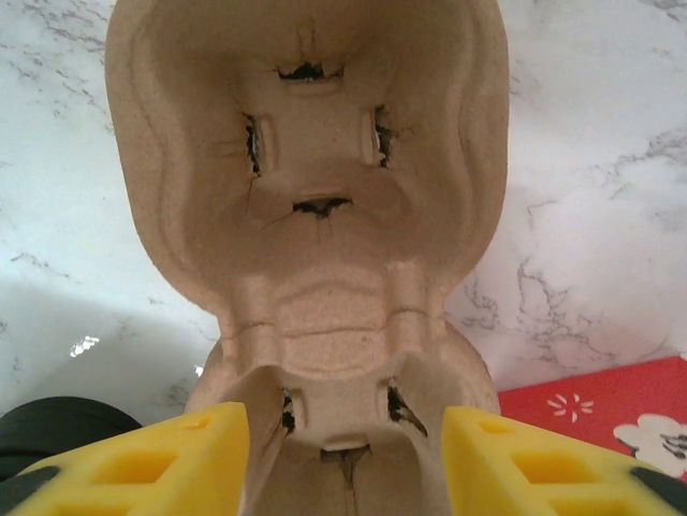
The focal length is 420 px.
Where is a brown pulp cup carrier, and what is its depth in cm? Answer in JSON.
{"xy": [311, 144], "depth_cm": 15.3}
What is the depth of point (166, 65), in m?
0.112
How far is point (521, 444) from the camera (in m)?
0.071
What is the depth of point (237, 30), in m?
0.120
